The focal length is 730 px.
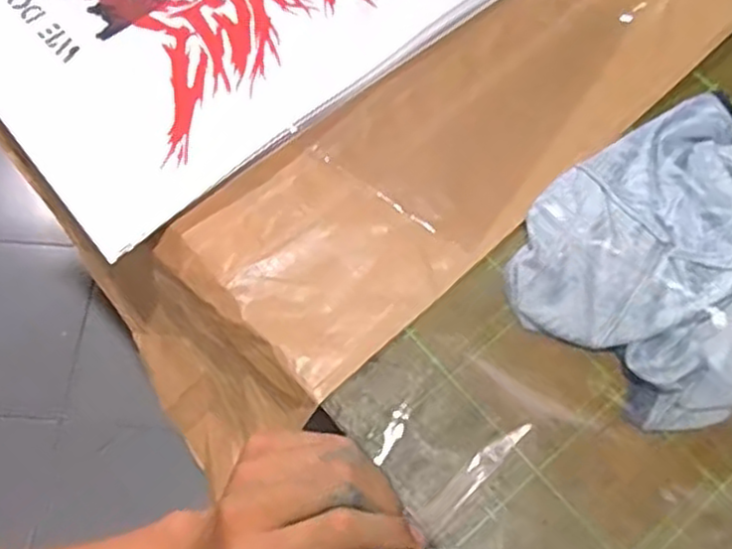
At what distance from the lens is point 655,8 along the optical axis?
2.506 ft

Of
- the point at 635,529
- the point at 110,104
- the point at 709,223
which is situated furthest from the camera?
the point at 110,104

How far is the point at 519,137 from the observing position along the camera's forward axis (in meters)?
0.699

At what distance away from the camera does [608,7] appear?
0.767 metres

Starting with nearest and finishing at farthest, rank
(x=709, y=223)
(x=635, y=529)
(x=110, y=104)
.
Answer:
(x=635, y=529) < (x=709, y=223) < (x=110, y=104)

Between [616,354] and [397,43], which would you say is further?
[397,43]

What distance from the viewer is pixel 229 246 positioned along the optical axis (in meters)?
0.645

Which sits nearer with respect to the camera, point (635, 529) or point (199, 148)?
point (635, 529)

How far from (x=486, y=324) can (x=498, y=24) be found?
12.79 inches

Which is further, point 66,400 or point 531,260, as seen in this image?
point 66,400

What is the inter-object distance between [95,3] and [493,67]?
1.348ft

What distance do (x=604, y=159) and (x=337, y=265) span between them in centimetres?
26.4

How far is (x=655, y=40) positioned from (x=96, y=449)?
4.124 feet

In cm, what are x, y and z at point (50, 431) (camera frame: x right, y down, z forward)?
(-64.8, 32.2, 147.5)

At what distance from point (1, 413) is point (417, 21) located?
3.991 feet

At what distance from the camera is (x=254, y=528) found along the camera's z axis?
1.002ft

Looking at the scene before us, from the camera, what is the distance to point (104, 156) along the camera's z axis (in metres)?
0.667

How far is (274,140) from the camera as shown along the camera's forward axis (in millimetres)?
680

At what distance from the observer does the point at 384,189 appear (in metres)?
0.679

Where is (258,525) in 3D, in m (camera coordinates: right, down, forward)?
(-0.045, 0.106, 0.306)

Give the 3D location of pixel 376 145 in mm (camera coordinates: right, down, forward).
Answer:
(10, -123, 695)

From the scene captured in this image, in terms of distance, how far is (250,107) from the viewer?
693 millimetres

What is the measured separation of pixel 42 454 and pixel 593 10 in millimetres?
1303
